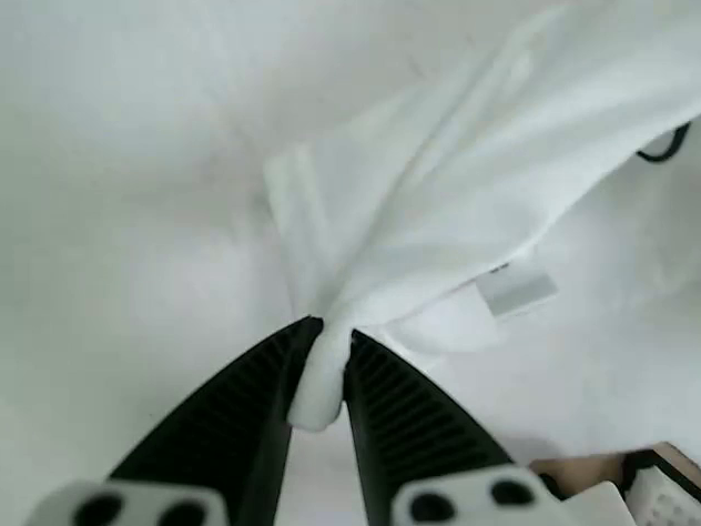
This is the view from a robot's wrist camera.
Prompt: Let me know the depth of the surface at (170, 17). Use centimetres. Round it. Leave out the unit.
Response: 22

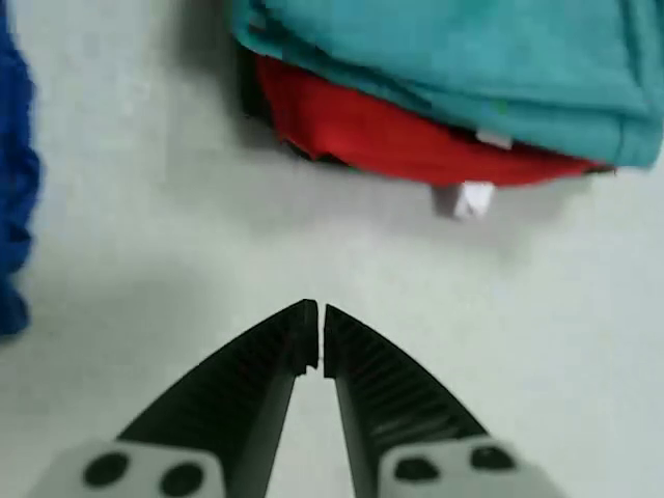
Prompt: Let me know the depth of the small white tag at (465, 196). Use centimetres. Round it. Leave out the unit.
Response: 20

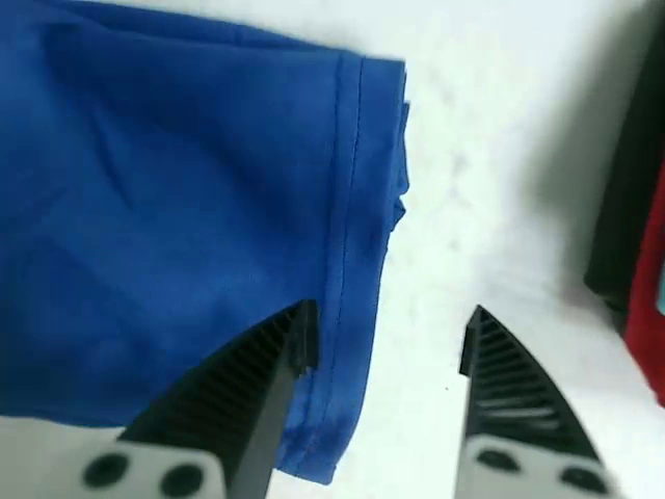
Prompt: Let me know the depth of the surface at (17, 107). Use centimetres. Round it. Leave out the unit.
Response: 17

